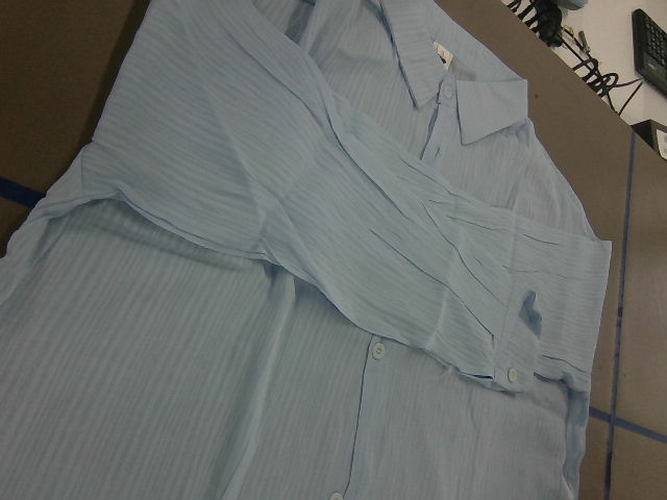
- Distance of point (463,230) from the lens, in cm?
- roughly 45.3 centimetres
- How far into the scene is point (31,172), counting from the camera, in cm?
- roughly 26.7 centimetres
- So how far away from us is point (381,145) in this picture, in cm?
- roughly 41.1 centimetres
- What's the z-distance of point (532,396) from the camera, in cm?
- roughly 47.9 centimetres
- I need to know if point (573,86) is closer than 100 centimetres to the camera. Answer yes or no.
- yes
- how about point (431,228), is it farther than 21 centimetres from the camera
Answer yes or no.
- yes
